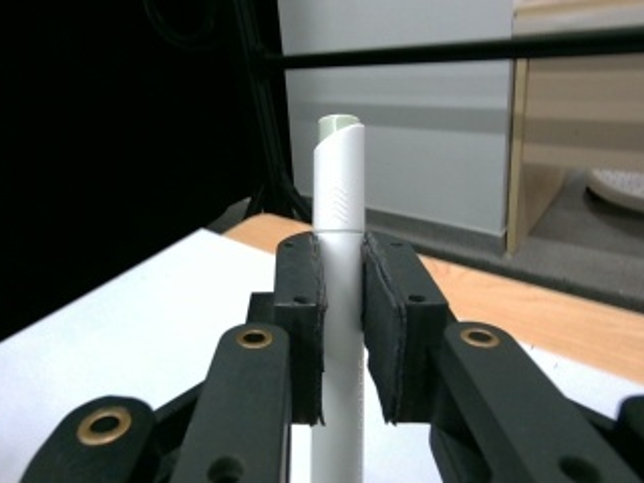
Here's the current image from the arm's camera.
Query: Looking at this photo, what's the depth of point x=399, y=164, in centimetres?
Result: 153.2 cm
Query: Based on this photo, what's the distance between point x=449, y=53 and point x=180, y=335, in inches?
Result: 32.3 in
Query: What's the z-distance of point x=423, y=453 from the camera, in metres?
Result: 0.258 m
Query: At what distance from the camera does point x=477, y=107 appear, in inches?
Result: 51.1 in
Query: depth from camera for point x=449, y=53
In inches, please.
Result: 36.4 in
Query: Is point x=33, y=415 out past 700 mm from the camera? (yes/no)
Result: No
